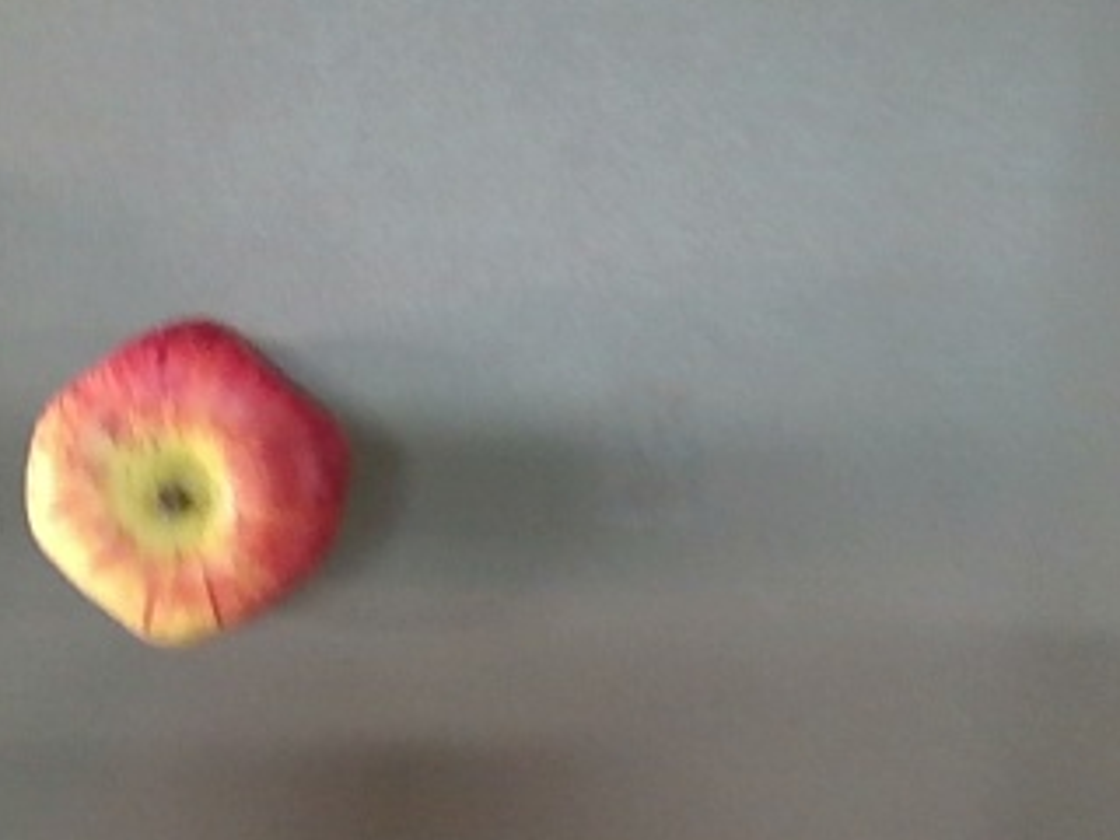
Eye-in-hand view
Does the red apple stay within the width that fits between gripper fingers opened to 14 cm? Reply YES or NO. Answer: YES
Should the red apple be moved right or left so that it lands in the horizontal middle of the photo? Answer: right
